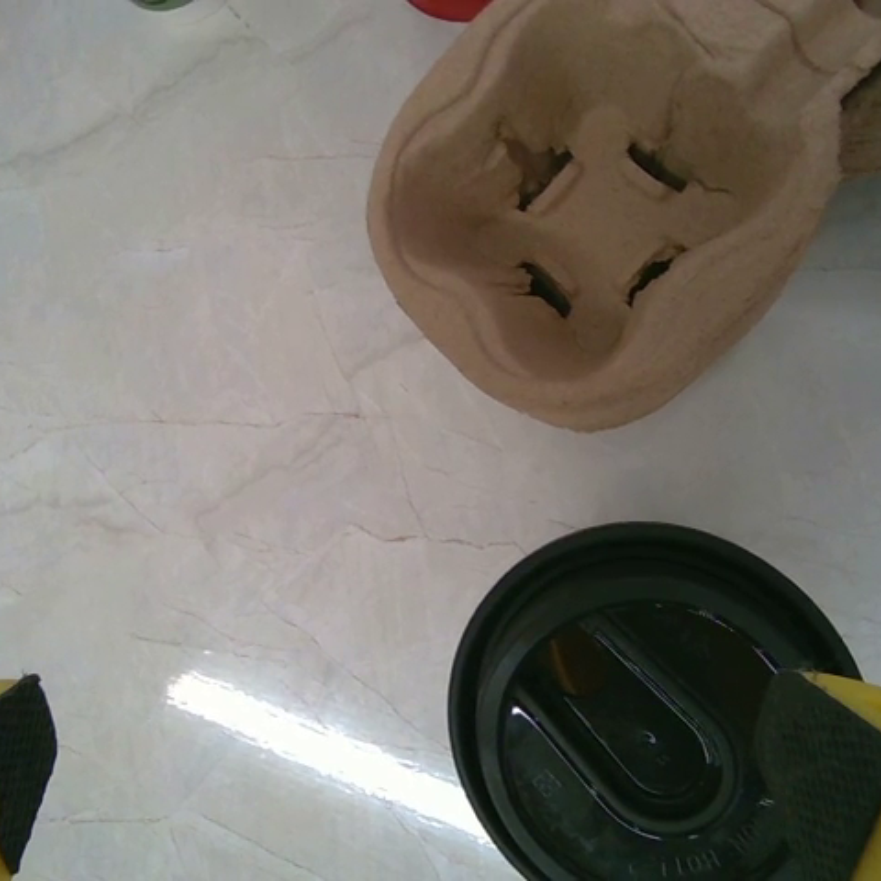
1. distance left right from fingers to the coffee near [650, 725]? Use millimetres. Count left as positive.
-52
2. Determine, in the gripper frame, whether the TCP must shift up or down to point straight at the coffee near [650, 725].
down
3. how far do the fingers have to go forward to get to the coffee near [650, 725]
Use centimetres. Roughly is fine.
4
